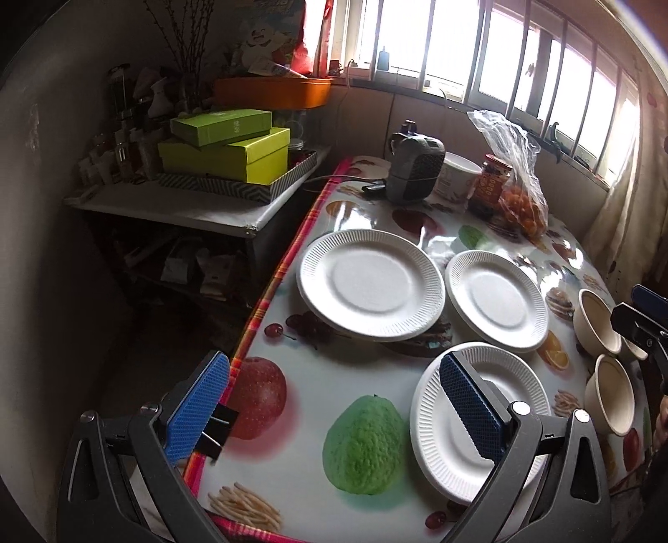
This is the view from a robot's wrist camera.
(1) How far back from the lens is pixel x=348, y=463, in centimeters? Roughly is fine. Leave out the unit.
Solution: 17
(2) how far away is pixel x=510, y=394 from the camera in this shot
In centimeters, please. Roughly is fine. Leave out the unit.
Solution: 21
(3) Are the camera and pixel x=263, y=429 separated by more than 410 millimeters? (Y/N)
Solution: N
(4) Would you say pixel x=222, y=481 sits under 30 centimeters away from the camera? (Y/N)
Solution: Y
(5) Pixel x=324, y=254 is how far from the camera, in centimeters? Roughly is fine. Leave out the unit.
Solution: 32
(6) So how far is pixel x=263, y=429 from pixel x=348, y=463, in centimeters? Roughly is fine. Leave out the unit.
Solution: 8
